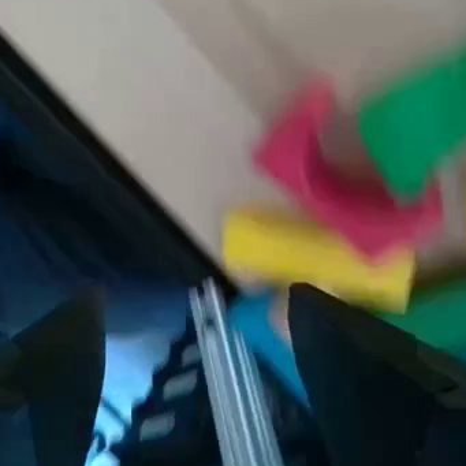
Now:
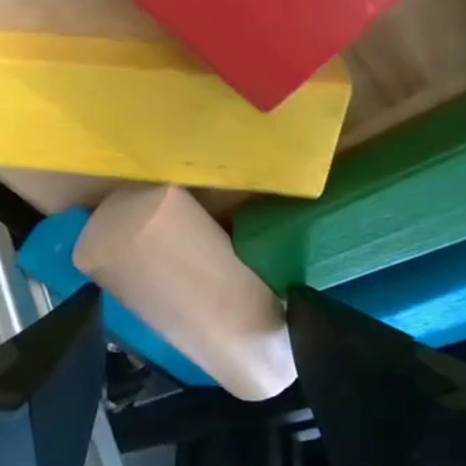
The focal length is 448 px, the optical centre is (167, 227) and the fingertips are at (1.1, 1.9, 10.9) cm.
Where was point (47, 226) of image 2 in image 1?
[249, 300]
